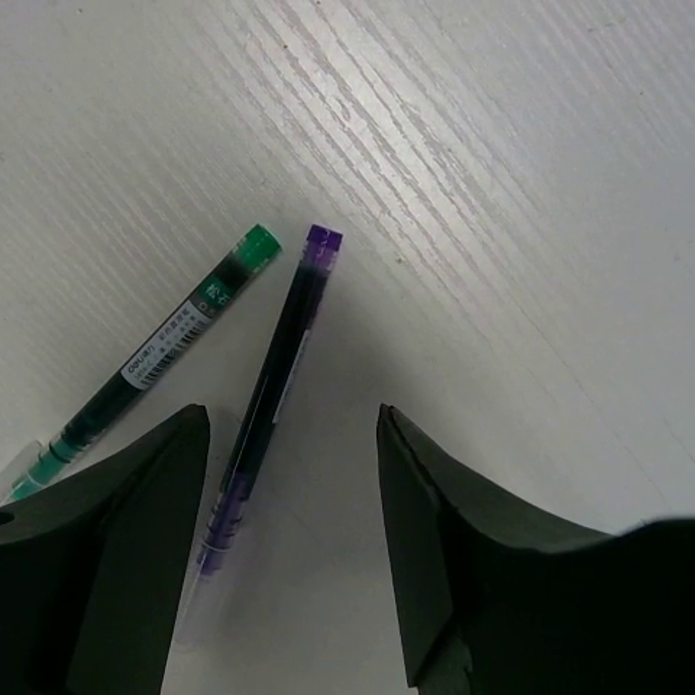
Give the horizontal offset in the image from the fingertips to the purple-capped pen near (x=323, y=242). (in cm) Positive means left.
-0.8
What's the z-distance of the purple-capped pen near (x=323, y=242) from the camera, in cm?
15.7
